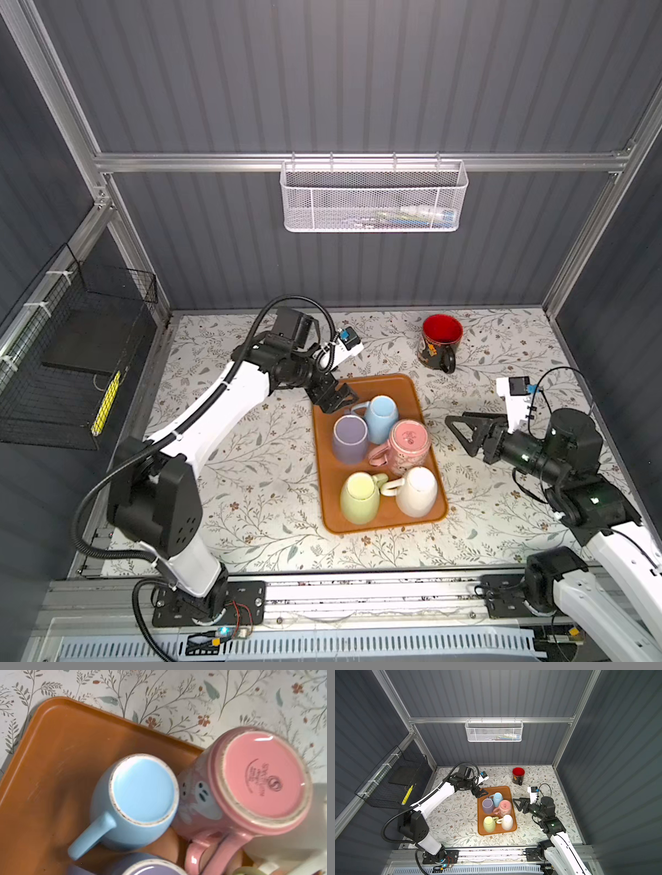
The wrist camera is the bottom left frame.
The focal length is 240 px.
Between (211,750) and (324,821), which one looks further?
(324,821)

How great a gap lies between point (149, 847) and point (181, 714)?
0.584 feet

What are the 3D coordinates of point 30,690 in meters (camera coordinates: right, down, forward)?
(-0.184, -0.107, 0.306)

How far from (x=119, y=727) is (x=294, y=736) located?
0.818 ft

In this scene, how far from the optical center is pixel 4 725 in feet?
0.918

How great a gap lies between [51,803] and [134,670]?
0.219m

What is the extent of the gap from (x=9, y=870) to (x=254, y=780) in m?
0.253

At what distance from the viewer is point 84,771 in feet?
0.955

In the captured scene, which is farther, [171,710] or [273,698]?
[273,698]

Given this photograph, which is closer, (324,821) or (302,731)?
(324,821)

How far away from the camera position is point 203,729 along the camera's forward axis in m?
0.367

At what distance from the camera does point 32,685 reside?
310 mm

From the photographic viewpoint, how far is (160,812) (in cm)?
19.8

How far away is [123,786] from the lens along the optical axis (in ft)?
0.644

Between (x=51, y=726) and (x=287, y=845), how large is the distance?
0.285 meters

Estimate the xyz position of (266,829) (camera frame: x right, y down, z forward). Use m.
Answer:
(0.072, 0.039, 0.208)

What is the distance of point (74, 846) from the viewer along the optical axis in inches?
8.40

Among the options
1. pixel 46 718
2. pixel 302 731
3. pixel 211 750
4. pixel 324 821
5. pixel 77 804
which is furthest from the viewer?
pixel 302 731

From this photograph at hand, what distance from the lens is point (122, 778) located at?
0.197m

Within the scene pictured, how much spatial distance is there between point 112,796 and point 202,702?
24.1 cm

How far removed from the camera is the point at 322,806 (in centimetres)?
24.7

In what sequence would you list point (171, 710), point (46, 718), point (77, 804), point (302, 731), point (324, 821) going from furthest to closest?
point (302, 731) > point (171, 710) > point (46, 718) > point (77, 804) > point (324, 821)

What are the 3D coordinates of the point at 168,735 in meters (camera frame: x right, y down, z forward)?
(0.002, -0.044, 0.331)
